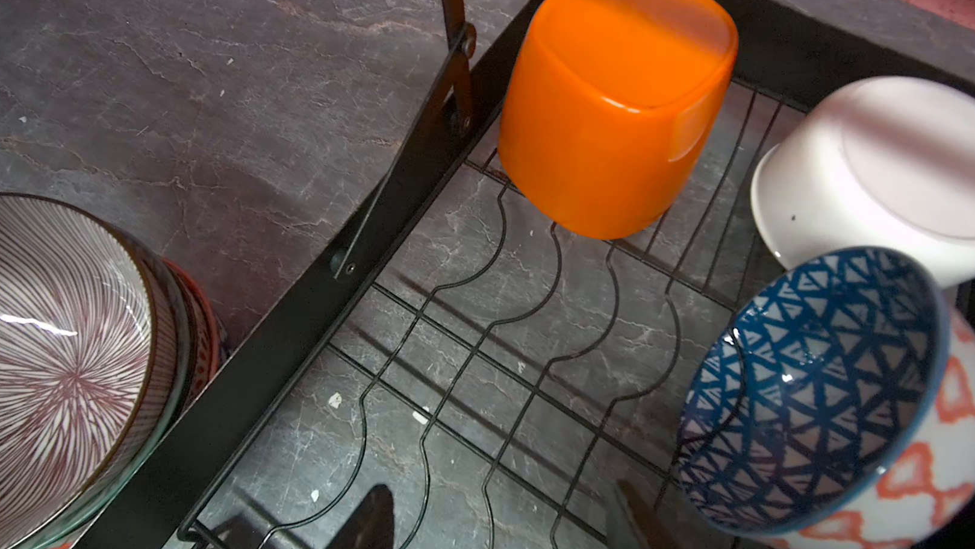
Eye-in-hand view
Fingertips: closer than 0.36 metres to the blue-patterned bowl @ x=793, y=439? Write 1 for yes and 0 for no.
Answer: 1
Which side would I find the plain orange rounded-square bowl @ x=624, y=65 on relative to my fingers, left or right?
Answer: right
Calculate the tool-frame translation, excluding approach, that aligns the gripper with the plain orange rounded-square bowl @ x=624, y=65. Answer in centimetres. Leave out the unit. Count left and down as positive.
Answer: (-5.3, -8.7)
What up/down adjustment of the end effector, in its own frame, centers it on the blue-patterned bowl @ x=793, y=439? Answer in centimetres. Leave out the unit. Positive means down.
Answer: +6.0
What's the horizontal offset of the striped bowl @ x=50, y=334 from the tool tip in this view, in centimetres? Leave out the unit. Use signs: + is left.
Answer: +18.8
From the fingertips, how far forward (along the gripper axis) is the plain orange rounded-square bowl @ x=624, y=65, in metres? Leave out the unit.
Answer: 0.129
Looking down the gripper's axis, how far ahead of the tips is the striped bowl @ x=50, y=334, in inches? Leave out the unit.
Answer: 3.1
